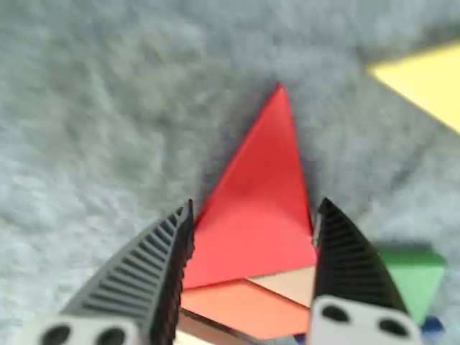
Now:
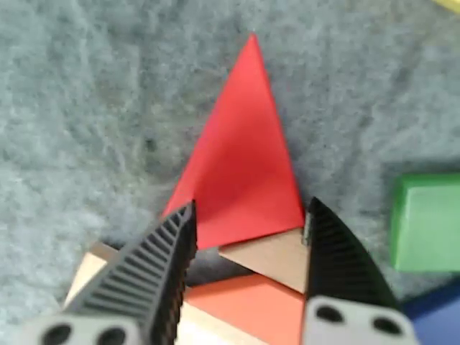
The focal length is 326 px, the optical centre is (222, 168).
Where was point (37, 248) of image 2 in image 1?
[37, 298]
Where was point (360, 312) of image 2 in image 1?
on the gripper
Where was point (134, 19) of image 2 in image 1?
[161, 106]
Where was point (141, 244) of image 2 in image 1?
on the gripper
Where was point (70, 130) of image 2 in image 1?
[82, 201]
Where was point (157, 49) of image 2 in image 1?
[183, 137]
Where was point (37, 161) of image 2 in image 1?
[43, 225]
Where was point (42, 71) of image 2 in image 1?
[56, 146]
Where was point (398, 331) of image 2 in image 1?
on the gripper
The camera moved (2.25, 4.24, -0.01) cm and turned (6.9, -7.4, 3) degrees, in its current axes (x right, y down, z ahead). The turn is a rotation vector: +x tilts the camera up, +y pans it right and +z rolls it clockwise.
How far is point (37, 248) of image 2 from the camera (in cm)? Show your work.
Match in image 1: (37, 298)
Lens distortion: small
With the camera's turn undone = (37, 298) rotated by (-6.9, 7.4, -3) degrees = (88, 345)
Parallax in y = 345 - 248 = 97 px
Pixels from centre = 345 - 168 = 177 px
Depth = (focal length * move down - pixels from centre * move ahead) / parallax = (326 * 4.24 - 177 * (-0.01)) / 97 = (1382.24 - (-1.77)) / 97 = 1384.01 / 97 = 14.3 cm
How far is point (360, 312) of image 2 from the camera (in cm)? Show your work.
Match in image 1: it moves with the camera, so can't triangulate
Estimated depth ≈ 7.3 cm
